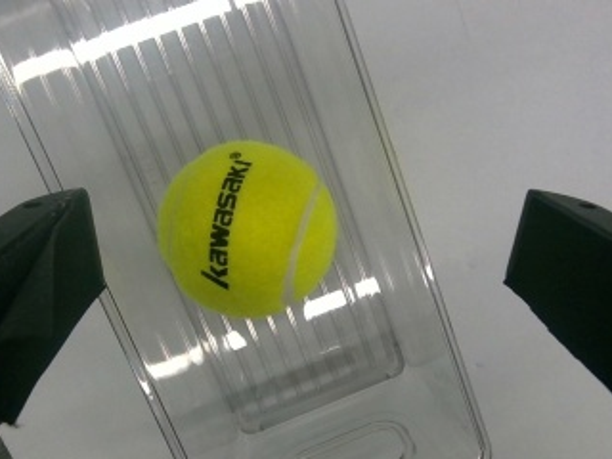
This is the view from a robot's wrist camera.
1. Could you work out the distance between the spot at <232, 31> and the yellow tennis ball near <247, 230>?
Roughly 0.104 m.
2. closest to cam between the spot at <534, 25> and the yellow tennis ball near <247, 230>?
The yellow tennis ball near <247, 230> is nearer.
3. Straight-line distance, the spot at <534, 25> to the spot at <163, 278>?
I'd say 0.215 m.
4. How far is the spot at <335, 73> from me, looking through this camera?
Approximately 0.192 m.
